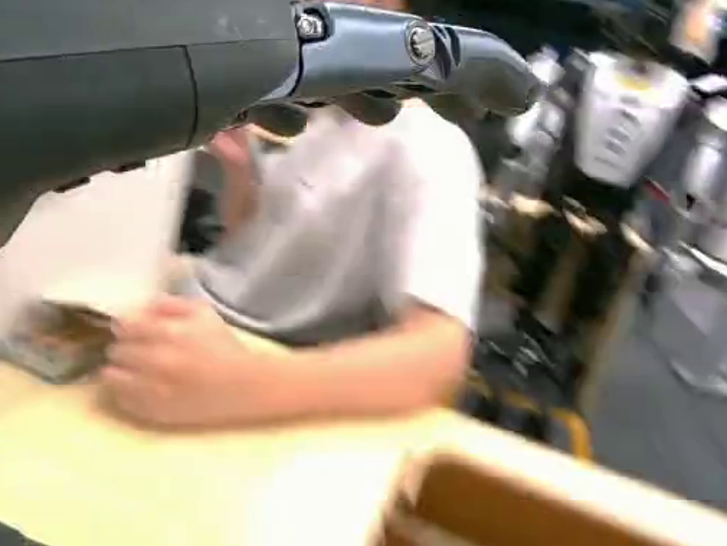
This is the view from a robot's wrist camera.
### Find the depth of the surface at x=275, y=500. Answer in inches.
Approximately 15.6 inches

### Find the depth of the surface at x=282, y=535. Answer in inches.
Approximately 14.6 inches

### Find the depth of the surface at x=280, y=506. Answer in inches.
Approximately 15.5 inches

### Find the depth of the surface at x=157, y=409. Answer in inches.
Approximately 17.1 inches

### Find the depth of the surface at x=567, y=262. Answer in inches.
Approximately 91.6 inches

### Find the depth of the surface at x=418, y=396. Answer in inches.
Approximately 20.6 inches

